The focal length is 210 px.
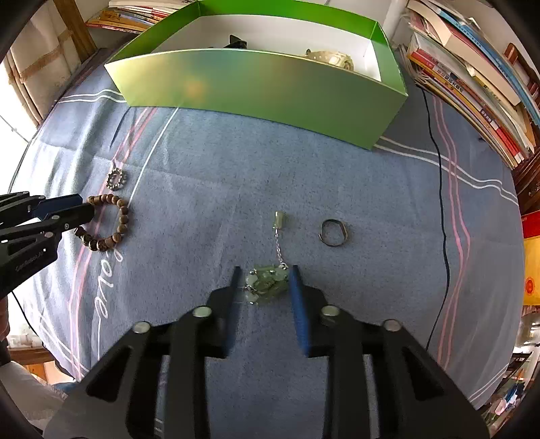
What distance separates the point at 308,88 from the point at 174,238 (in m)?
0.148

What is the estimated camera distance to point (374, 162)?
6.53 inches

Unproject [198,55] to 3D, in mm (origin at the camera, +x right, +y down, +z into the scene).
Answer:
(-52, -124, 114)

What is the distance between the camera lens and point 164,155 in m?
0.166

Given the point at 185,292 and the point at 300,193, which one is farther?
the point at 300,193

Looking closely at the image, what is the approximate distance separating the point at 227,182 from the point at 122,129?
0.506 feet

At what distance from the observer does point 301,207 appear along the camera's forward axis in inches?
6.02

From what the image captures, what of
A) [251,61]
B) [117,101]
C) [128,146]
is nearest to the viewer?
[251,61]

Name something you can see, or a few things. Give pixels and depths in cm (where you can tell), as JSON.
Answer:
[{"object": "black cable", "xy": [440, 189]}, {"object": "green box", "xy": [263, 84], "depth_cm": 13.5}, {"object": "chain", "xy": [266, 280]}, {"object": "dark metal ring", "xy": [332, 232]}]

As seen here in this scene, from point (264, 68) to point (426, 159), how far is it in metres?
0.184

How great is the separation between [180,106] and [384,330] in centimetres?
24.1

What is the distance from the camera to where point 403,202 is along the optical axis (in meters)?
0.155

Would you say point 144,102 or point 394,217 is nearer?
point 394,217

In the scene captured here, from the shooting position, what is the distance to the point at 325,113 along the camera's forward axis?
0.145 metres

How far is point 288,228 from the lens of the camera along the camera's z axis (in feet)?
0.487

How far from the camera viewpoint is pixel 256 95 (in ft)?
0.487

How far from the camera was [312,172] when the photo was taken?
16.2 centimetres

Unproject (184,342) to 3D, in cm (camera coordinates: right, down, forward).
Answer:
(-2.8, 4.1, 5.7)
